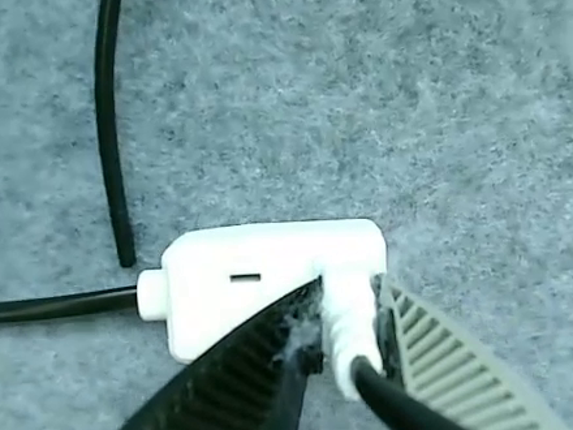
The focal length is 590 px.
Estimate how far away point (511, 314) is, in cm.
13.8
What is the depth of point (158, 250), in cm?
13.1
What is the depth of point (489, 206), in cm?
12.9
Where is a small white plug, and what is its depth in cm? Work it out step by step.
Pixel: (219, 275)
Opposite edges: (143, 318), (359, 219)
Size in the image = √((359 - 143)² + (318 - 219)²) = 238 px
Actual size ≈ 5.1 cm
Distance from the camera = focal length × actual size / size in the image = 590 × 5.1 / 238 = 12.6 cm
